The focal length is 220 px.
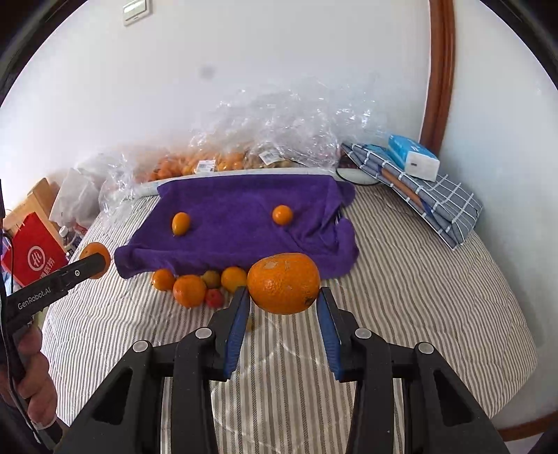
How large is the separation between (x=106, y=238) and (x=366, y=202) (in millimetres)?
552

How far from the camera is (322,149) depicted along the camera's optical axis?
42.1cm

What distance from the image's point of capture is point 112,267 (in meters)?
0.294

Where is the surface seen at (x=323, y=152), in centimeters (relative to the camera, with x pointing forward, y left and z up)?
(41.8, -8.6, 17.5)

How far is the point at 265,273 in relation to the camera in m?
0.112

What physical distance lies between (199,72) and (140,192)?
0.333 m

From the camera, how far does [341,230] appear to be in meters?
0.294

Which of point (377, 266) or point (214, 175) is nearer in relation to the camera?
point (377, 266)

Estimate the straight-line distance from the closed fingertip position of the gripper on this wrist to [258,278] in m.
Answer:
0.026

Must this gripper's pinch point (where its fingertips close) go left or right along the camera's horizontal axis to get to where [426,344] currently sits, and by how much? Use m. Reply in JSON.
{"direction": "right", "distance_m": 0.057}

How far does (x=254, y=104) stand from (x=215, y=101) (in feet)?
0.331

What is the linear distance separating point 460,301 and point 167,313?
411mm

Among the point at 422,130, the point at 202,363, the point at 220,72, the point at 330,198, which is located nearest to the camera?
the point at 202,363

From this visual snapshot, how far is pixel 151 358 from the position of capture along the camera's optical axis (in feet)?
0.199

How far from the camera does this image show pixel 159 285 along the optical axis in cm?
24.7

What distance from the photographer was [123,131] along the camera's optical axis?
45.4 centimetres

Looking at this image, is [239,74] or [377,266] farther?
[239,74]

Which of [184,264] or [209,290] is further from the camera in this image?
[184,264]

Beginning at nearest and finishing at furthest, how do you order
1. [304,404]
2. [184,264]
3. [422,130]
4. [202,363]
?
[202,363], [304,404], [184,264], [422,130]

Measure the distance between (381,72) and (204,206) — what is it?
55.7cm

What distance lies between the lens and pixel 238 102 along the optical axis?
1.481ft

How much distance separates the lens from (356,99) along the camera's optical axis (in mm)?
326

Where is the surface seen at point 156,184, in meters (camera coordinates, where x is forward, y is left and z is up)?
(0.431, 0.295, 0.123)

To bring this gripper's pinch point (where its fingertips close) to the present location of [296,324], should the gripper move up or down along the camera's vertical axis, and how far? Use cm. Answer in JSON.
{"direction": "down", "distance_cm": 6.3}

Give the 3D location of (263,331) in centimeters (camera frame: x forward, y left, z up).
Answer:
(22.5, 2.1, -10.7)

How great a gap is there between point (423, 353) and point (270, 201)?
350mm

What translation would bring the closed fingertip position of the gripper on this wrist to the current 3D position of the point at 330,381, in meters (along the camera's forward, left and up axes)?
(0.050, -0.049, -0.112)
